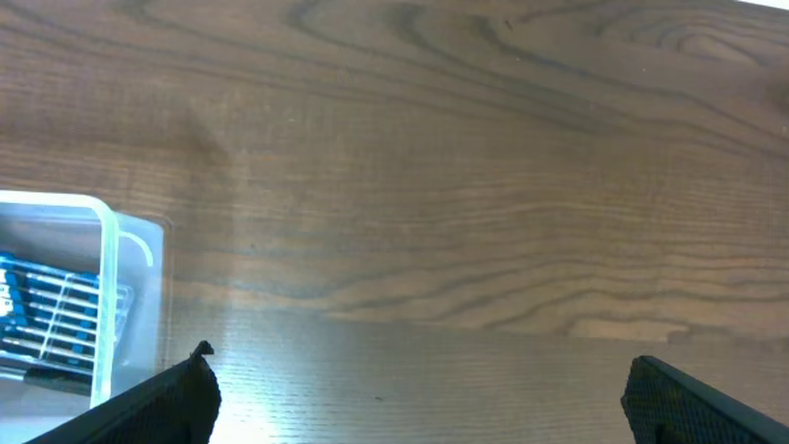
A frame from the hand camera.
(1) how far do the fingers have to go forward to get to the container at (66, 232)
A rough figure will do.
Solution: 24 centimetres
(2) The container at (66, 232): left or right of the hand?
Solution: left
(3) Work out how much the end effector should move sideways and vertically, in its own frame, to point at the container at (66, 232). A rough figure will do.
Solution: 29 centimetres to the left, 7 centimetres down
